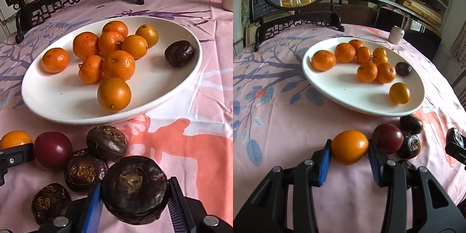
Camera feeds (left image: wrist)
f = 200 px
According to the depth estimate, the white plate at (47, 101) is 26.7 cm from the camera.
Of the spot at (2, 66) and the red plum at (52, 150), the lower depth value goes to the red plum at (52, 150).
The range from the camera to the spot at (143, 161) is 11.6 cm.
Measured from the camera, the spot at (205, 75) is 24.3 cm away.
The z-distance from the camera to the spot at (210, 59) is 26.3 cm.
